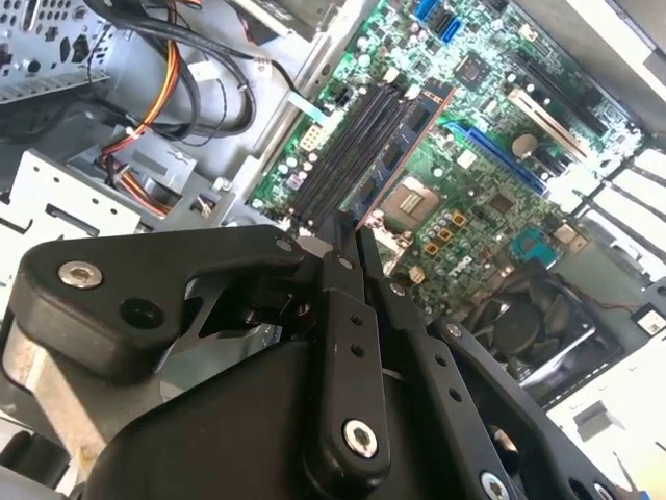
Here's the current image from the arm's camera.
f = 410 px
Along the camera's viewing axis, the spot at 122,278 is 73 mm out.
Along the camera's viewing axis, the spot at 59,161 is 275 mm out.
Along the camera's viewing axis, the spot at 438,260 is 399 mm out.
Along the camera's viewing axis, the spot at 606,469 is 392 mm out.
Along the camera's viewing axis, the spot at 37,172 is 207 mm out.
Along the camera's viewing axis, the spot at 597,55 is 272 mm out.
